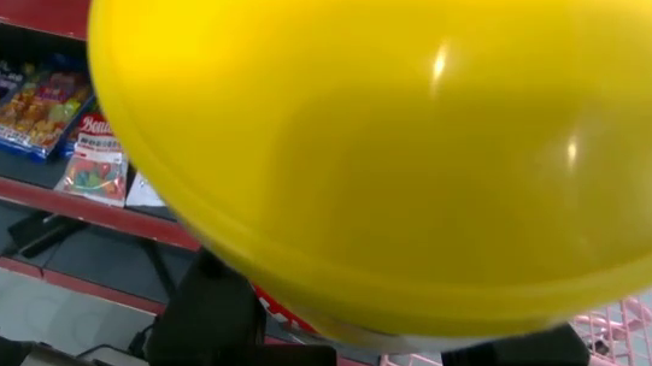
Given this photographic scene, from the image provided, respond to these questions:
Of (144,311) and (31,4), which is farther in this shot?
(144,311)

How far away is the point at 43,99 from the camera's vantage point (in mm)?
730

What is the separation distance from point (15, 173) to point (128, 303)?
0.481m

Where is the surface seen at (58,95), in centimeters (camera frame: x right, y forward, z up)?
(-51.5, 73.6, 16.8)

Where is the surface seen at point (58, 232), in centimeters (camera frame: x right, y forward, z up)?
(-71.8, 103.3, -13.4)

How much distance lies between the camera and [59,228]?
1033 millimetres

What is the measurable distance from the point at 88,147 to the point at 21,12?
413 mm

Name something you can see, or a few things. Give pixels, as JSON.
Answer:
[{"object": "yellow lid", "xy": [409, 128]}]

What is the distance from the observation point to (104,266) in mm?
1015

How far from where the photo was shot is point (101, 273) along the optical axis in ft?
3.306

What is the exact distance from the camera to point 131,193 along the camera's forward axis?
66.3 cm

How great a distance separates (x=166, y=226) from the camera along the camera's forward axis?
0.659 m

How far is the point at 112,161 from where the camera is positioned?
672mm

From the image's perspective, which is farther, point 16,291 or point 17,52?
point 16,291

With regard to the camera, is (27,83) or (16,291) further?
(16,291)

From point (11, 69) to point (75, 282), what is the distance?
54.3 cm

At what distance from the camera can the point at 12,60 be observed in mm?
809

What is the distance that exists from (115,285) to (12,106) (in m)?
0.496
